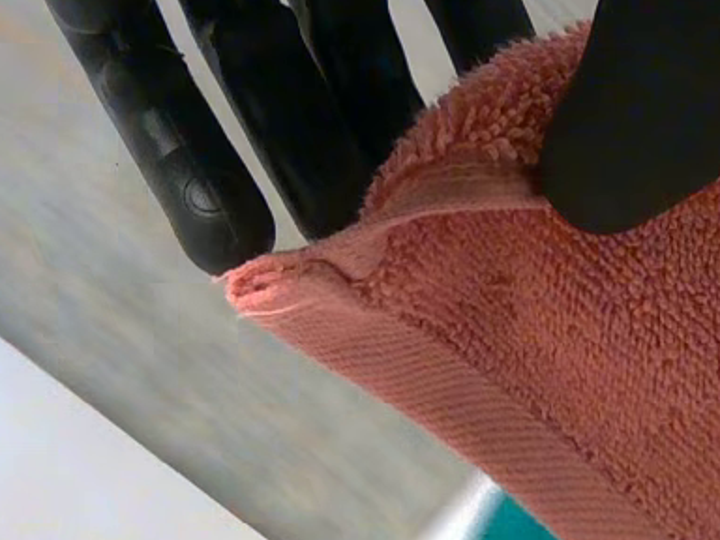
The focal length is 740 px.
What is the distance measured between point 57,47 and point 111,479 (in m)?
0.377

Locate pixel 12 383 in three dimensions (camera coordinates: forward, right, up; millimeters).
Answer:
(671, -304, -99)

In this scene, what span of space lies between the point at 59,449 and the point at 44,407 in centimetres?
4.6

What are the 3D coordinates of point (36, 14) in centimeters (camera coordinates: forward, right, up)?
(65.1, -27.7, 22.1)

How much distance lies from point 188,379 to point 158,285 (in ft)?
0.306

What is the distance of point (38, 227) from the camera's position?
68.4 centimetres

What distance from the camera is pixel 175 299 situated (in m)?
0.698

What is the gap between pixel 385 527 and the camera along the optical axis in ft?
2.435

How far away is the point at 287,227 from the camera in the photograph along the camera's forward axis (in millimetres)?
695

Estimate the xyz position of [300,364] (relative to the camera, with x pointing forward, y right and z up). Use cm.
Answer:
(71.2, -5.5, -9.0)

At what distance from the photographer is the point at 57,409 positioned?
2.234 feet

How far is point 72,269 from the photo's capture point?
0.691m

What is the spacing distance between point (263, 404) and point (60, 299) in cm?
20.9

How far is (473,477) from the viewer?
0.739 metres

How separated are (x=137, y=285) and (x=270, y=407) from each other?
16.9 centimetres

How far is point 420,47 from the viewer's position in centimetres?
66.4

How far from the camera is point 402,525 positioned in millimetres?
742

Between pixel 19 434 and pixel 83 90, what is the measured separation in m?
0.298
